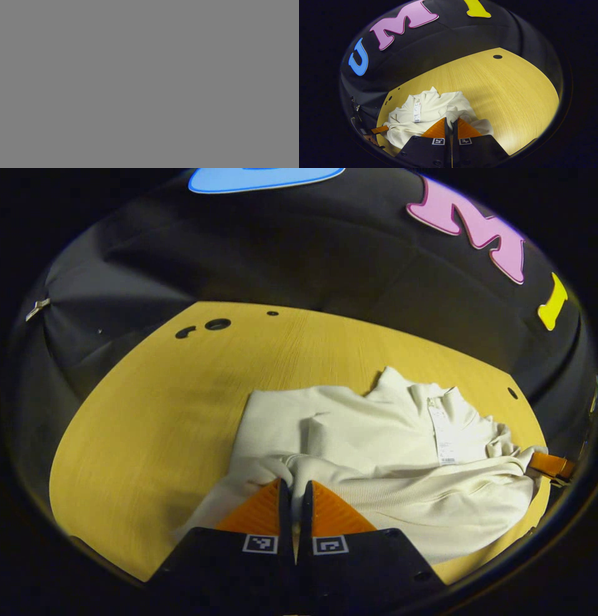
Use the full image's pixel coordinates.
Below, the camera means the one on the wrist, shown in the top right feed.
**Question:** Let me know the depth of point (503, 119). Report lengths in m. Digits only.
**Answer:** 0.132

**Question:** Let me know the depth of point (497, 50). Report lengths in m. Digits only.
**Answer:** 0.375

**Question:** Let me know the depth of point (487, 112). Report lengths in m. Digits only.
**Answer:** 0.170

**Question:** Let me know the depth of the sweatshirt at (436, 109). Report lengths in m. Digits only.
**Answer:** 0.239

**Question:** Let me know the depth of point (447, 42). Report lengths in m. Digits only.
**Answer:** 0.354

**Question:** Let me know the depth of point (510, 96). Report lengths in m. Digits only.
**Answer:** 0.164

